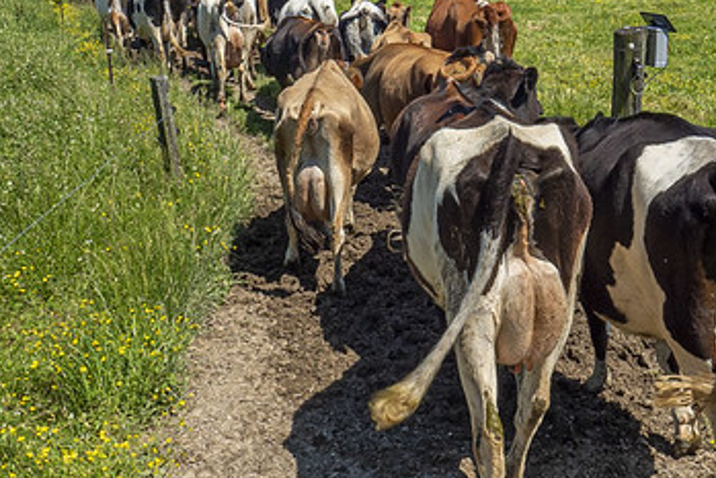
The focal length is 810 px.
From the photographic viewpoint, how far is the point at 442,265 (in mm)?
4764

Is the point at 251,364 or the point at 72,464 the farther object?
the point at 251,364

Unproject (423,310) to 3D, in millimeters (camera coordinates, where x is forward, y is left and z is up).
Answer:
(6947, -577, -625)

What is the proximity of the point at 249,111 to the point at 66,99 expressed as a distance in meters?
3.54

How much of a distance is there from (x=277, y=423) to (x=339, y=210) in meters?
2.30

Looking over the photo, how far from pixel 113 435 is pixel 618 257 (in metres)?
3.32

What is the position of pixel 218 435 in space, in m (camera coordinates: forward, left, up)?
(5.41, 0.92, -1.32)

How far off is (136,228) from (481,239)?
3.99 meters

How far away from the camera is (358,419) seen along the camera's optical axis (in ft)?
18.2

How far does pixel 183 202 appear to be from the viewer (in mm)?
8390

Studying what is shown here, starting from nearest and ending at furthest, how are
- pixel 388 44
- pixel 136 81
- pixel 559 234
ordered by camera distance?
pixel 559 234, pixel 388 44, pixel 136 81

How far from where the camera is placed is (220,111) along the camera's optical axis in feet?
46.4

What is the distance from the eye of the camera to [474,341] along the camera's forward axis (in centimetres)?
411

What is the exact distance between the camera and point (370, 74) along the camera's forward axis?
9.96 metres

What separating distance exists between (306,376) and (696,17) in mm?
23078

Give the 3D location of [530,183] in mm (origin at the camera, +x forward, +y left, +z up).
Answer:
(4181, -900, 284)

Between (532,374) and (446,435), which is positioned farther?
(446,435)

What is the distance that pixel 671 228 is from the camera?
4153 millimetres

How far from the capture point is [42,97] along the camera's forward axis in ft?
38.6

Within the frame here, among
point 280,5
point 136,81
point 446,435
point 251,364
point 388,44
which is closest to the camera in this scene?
point 446,435

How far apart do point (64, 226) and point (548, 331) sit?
4752 mm

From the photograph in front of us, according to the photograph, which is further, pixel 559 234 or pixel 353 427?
pixel 353 427

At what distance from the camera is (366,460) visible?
5.11m
